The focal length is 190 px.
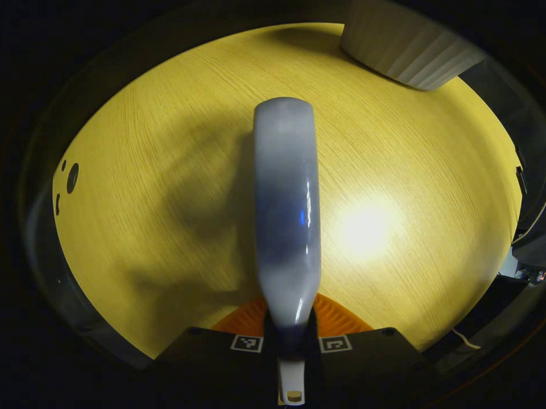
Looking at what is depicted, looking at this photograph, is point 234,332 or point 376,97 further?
point 376,97

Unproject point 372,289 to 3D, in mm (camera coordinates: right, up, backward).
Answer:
(86, -87, -127)

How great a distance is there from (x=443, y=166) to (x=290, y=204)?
0.197 m

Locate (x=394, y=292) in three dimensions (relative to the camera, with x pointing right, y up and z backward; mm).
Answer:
(115, -97, -126)

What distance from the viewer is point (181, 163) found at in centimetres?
13.4

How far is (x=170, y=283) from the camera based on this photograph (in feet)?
0.420

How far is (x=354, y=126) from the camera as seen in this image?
0.448 ft

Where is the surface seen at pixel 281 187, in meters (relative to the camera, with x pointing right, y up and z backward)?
(0.004, 0.010, -0.093)

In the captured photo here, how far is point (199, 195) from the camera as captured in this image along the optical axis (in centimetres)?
13.3

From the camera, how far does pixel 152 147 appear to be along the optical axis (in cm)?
13.5

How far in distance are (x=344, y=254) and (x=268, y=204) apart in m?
0.081

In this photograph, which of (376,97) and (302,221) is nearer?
(302,221)

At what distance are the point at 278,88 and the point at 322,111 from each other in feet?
0.164

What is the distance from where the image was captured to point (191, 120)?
137 mm

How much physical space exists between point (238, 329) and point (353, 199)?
13.1cm

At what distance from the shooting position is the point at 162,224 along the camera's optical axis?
0.131 metres

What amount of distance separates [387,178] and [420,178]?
0.045 meters

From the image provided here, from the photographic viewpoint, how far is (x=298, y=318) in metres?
0.085

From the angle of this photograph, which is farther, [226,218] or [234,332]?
[226,218]

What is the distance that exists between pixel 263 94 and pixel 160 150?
0.109 metres

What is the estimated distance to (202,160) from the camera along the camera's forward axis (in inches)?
5.28
